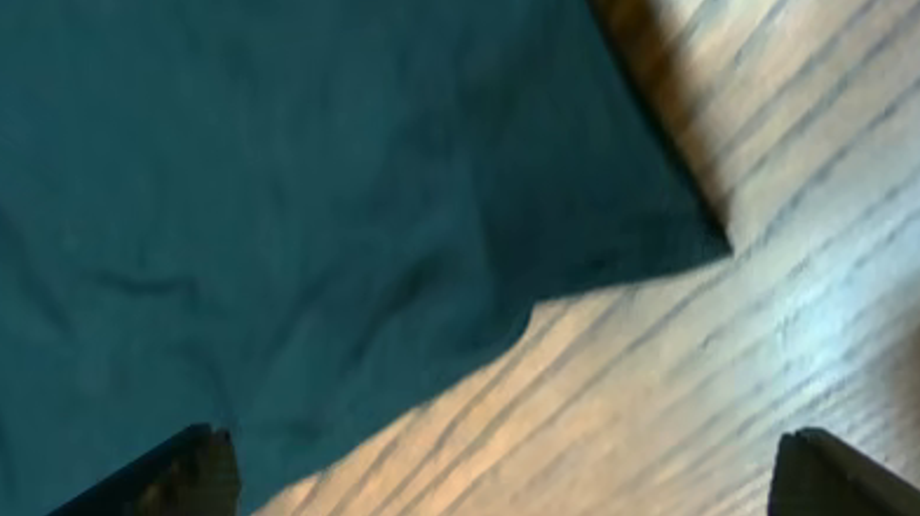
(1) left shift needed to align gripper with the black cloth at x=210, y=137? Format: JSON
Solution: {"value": true}
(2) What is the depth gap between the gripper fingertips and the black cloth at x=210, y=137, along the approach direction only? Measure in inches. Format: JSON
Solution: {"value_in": 4.3}
